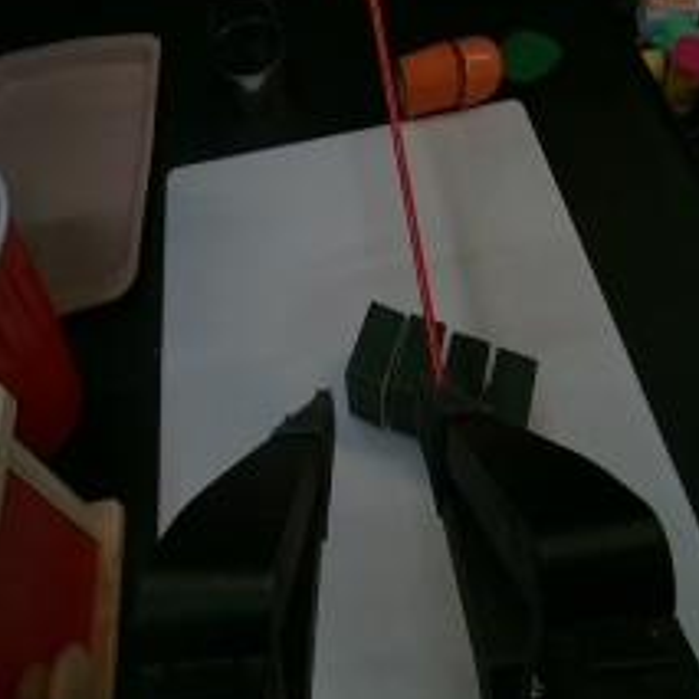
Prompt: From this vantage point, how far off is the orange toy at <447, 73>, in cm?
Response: Roughly 36.4 cm.

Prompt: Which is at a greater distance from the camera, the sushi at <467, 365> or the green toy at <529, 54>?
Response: It would be the green toy.

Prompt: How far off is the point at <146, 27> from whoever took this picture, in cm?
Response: Estimated at 44.2 cm.

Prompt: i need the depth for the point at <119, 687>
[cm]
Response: Maybe 23.2 cm.

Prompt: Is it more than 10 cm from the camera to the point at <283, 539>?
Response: No.

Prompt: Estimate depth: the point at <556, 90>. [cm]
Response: 37.9 cm from the camera.

